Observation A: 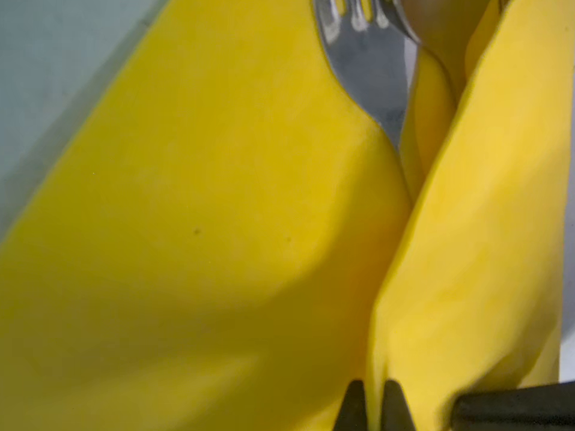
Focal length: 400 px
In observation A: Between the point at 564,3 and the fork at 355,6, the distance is 5.9cm.
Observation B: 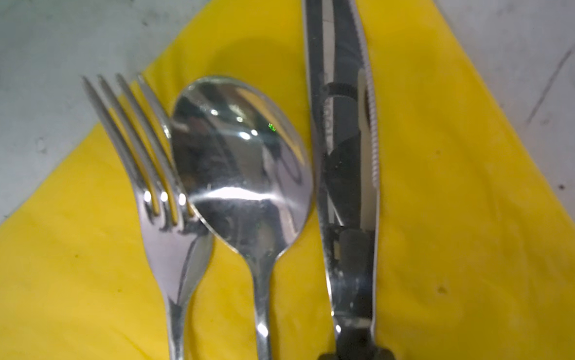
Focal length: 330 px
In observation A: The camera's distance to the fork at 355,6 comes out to 7.5cm.
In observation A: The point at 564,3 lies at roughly 8.6cm from the camera.
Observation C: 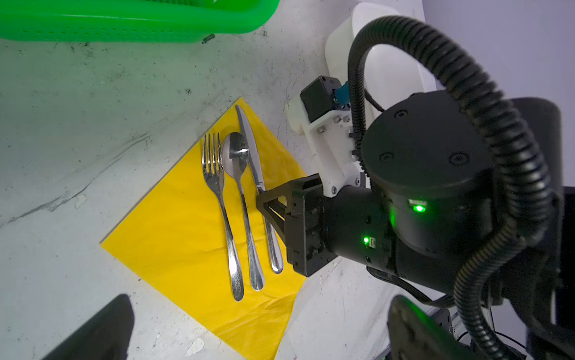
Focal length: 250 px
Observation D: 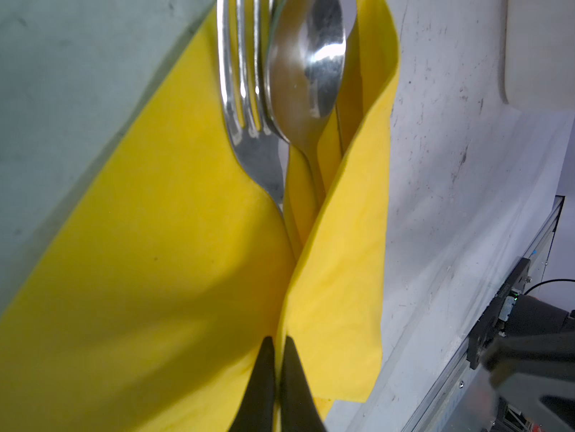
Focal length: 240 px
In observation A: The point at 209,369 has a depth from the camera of 9.0cm.
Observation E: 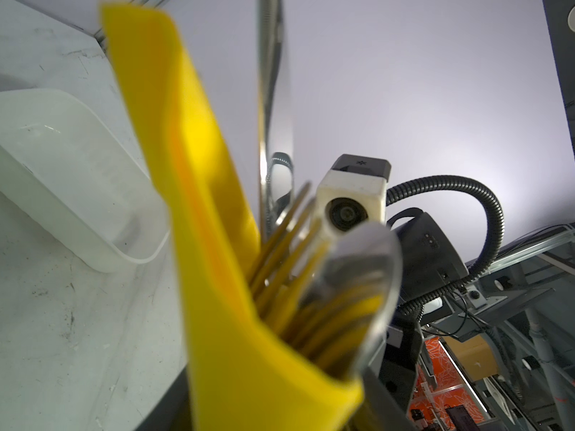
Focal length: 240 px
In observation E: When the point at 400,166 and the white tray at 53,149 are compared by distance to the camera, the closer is the white tray at 53,149.
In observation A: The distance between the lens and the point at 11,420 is 8.0cm.
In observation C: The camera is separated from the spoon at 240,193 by 28.5cm.
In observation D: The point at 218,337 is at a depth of 9.0cm.
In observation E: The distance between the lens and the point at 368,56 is 60.9cm.
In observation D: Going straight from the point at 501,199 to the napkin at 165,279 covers 34.0cm.
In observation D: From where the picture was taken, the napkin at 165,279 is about 7.5cm away.
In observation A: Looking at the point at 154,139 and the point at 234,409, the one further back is the point at 234,409.
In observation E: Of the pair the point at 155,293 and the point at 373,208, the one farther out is the point at 155,293.
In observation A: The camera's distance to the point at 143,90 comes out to 7.0cm.
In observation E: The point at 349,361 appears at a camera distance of 7.3cm.
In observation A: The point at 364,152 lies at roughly 8.7cm from the camera.
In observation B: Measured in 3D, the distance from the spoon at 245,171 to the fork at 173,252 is 4.2cm.
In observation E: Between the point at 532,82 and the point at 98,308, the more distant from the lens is the point at 532,82.
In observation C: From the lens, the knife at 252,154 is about 28.4cm away.
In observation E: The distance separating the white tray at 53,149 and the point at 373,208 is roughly 46.9cm.
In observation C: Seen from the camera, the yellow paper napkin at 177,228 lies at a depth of 24.0cm.
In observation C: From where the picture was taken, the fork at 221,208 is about 26.6cm away.
